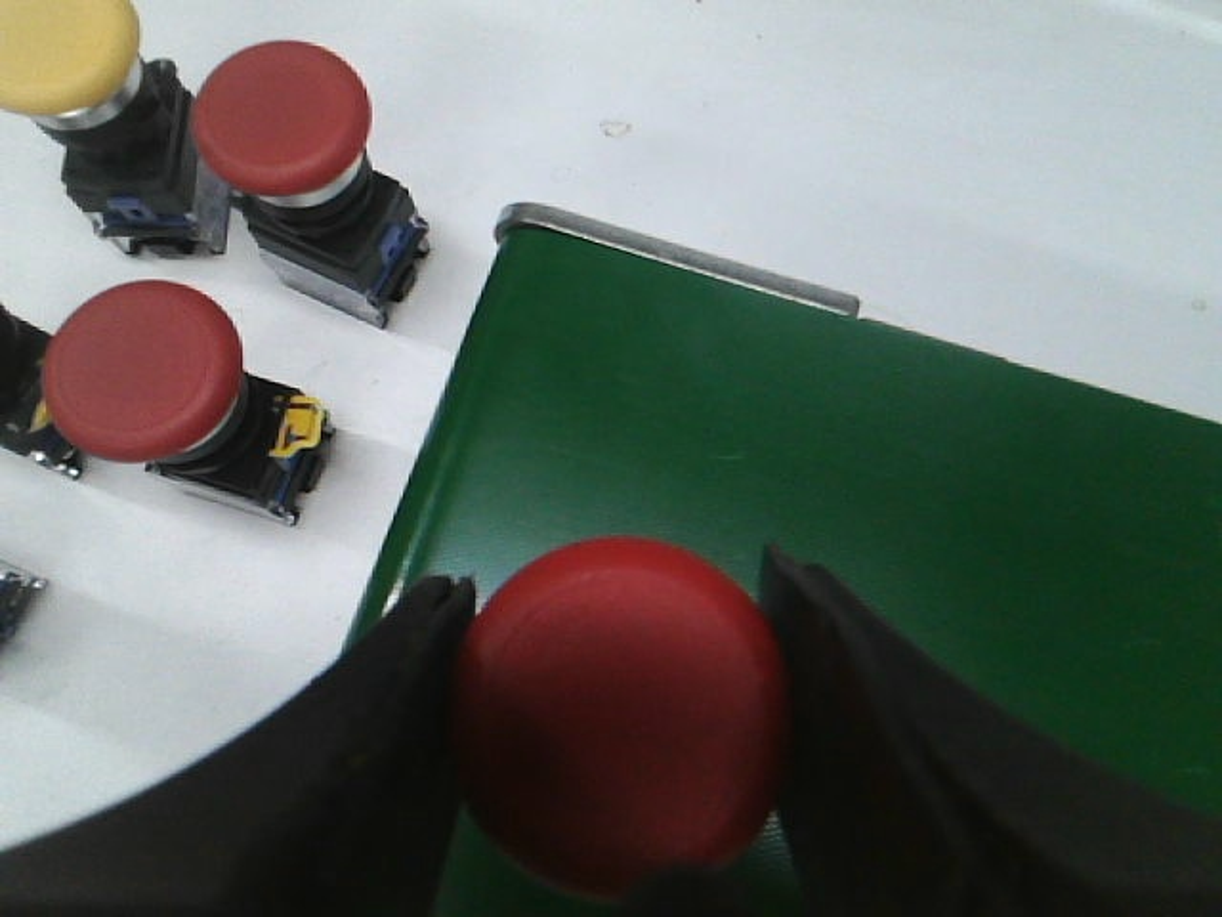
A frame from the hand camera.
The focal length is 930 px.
Find the distance between the yellow button at (69, 52) and the red button at (142, 371). Give it in millimeters. Reply in plain English.
Estimated: 79 mm.
Is the red button at (142, 371) small enough across to fit a 83 mm opening?
Yes.
Please tell me the depth of the yellow button at (69, 52) as seen from the camera. Give it in millimeters. Reply in plain English.
Around 207 mm.
